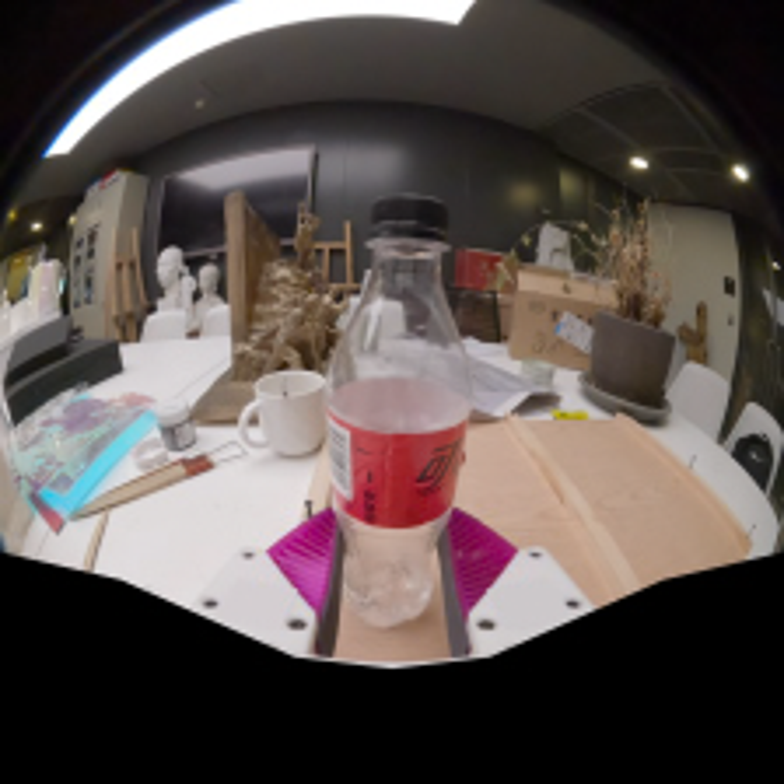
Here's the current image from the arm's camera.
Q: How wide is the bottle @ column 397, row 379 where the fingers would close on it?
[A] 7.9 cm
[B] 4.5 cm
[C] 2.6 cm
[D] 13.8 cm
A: [B] 4.5 cm
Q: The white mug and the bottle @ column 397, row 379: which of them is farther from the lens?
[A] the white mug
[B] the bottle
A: [A] the white mug
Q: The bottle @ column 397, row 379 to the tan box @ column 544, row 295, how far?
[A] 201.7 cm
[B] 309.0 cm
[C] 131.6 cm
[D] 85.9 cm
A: [D] 85.9 cm
